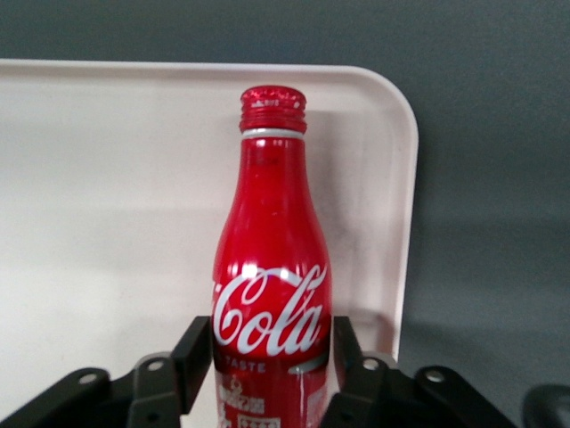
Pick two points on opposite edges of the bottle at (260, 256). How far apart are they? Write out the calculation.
Physical size ≈ 4.7 cm
Edge pixels: (215, 256), (327, 256)
Apparent size = 327 − 215 = 112 px
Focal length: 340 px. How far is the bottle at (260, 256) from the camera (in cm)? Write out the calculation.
Depth = focal length × physical size / apparent size = 340 × 4.7 / 112 = 14.3 cm
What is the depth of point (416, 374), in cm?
10.1
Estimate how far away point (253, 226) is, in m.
0.135
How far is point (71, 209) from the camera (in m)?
0.197
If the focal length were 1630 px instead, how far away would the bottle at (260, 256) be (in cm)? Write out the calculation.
Depth = focal length × physical size / apparent size = 1630 × 4.7 / 112 = 68.4 cm
